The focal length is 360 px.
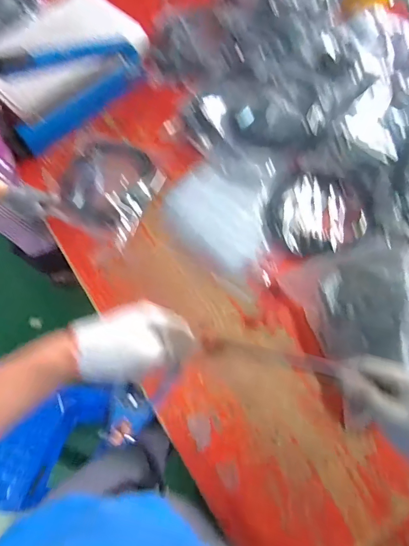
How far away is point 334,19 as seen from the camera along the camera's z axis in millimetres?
954

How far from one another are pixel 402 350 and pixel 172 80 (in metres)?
0.873

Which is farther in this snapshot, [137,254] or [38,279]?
[38,279]

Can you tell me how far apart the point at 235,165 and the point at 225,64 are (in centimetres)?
32.3

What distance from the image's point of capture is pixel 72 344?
388 millimetres

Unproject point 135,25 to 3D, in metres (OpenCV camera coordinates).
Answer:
(-0.200, -0.715, 1.049)

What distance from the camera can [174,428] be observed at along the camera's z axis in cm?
71.1

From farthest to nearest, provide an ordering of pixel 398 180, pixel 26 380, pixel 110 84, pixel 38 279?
1. pixel 38 279
2. pixel 110 84
3. pixel 398 180
4. pixel 26 380

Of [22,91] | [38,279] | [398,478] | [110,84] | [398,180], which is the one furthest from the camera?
[38,279]

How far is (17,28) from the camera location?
100.4 cm

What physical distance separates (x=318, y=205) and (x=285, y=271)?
0.567 feet

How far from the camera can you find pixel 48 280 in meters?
1.573

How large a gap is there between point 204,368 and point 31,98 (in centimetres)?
76.6

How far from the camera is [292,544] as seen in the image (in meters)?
0.648

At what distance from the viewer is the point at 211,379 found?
0.737 metres

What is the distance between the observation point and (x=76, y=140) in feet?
3.057

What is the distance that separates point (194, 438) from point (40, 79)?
0.891 meters

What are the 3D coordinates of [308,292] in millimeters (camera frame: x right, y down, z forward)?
(225, 43, 787)

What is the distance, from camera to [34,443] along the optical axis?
0.915 meters

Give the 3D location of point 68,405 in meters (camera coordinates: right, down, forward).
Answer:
(-0.350, 0.341, 0.937)

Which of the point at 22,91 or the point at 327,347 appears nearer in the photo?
the point at 327,347

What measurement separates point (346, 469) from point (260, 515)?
18.1 cm

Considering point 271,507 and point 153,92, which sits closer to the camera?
point 271,507
